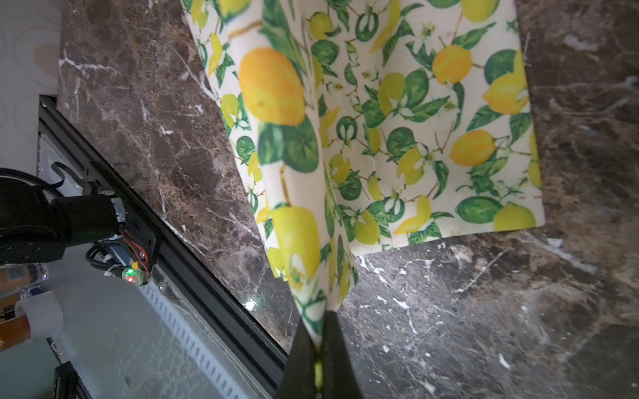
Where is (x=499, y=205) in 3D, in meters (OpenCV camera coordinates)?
(0.116, 0.005, 0.143)

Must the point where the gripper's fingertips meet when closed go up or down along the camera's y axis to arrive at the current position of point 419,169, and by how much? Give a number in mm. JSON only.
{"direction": "up", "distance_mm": 71}

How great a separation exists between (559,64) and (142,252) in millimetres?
451

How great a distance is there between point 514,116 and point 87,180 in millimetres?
549

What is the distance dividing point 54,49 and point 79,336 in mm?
538

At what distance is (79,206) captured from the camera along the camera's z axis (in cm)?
29.7

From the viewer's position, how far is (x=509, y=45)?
0.448ft

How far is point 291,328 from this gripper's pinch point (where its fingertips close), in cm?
16.4

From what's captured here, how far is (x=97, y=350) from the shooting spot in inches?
17.81

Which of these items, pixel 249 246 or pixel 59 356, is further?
pixel 59 356

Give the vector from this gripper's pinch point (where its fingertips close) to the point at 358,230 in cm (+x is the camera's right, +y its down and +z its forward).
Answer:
(3.3, -2.5, 9.3)

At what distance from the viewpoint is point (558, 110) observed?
13.3cm

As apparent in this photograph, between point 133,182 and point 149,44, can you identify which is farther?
point 133,182

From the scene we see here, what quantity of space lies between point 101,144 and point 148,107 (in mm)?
143

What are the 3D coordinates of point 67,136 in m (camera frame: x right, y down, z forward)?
(-0.450, -0.103, 0.399)

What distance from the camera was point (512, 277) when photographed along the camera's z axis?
151 millimetres

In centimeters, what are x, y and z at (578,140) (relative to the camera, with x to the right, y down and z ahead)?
(15.3, -3.1, 13.1)

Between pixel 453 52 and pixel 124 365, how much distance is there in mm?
636

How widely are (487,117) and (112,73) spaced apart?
45.8 centimetres

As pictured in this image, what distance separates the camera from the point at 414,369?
186mm

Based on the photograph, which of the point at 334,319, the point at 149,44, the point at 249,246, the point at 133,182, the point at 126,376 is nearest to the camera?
the point at 334,319

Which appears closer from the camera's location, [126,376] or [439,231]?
[439,231]

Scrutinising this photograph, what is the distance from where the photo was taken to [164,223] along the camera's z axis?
1.026 ft

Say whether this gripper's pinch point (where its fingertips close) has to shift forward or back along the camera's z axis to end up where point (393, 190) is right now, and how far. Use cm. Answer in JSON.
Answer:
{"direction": "forward", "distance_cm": 7.9}

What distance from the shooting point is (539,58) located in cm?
13.4

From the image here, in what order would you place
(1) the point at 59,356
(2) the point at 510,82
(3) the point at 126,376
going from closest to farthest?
(2) the point at 510,82 < (3) the point at 126,376 < (1) the point at 59,356

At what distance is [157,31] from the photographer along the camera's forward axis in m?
0.27
